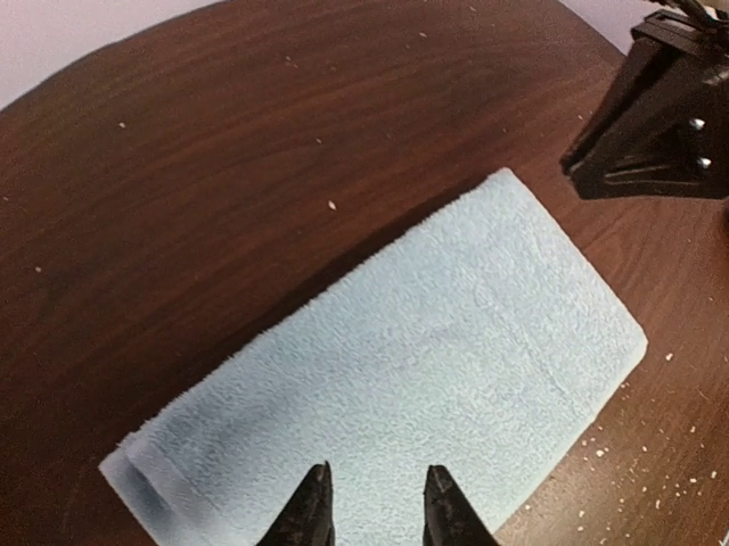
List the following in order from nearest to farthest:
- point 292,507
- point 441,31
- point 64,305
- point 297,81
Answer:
point 292,507 → point 64,305 → point 297,81 → point 441,31

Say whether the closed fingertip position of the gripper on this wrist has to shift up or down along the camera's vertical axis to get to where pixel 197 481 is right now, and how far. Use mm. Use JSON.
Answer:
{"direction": "down", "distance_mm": 38}

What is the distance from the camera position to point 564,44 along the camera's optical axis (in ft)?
1.217

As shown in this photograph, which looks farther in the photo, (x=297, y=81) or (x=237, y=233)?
(x=297, y=81)

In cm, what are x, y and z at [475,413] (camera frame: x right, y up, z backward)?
(5.2, -6.6, -18.5)

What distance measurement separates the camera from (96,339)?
0.575ft

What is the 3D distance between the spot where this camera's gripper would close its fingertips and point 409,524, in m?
0.092

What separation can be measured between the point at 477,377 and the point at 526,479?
6.3 cm

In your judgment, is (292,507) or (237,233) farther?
(237,233)

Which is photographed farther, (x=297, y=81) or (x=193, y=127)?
(x=297, y=81)

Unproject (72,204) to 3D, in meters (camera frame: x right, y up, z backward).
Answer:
(-0.204, 0.055, -0.200)

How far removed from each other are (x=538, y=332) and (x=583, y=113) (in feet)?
0.834

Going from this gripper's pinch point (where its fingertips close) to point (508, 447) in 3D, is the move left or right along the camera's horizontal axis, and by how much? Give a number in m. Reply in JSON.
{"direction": "right", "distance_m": 0.069}

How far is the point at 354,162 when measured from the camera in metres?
0.243

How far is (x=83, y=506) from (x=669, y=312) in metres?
0.420

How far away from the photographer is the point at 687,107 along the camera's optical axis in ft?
0.327

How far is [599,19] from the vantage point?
1.471 ft

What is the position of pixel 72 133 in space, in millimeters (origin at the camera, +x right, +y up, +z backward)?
(-235, 118, -219)

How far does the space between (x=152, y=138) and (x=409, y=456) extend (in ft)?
0.857

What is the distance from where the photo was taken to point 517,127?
286mm

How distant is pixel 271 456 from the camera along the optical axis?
16.0 cm

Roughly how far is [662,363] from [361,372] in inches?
9.03

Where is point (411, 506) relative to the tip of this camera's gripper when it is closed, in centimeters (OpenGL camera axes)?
(1.7, -5.4, -6.9)

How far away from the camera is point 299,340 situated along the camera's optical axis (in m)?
0.180

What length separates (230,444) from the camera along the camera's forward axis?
0.517 ft

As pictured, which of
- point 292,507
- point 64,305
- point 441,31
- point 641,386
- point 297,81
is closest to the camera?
point 292,507

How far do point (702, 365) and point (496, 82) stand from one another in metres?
0.310
